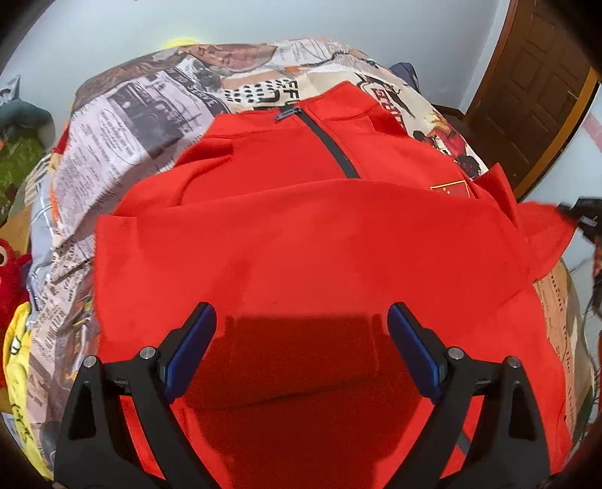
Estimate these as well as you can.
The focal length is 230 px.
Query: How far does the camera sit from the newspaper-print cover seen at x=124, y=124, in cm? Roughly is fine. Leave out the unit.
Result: 21
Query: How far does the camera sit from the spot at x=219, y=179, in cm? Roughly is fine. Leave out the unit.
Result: 20
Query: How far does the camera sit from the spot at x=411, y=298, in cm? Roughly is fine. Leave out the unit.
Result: 15
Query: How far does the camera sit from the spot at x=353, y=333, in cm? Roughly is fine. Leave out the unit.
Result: 13
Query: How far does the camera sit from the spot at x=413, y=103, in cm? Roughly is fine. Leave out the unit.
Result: 33
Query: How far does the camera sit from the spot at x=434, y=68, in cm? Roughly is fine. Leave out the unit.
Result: 107
